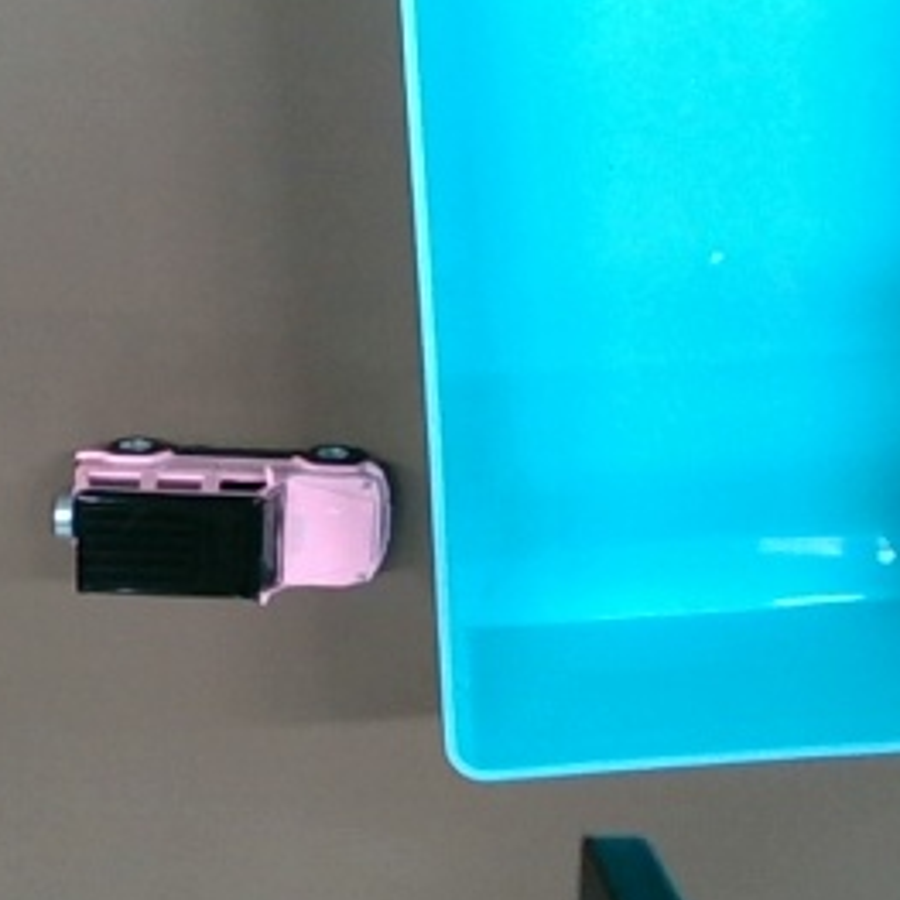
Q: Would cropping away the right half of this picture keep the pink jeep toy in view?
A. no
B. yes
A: B
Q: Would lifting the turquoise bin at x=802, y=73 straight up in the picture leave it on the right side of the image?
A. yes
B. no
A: A
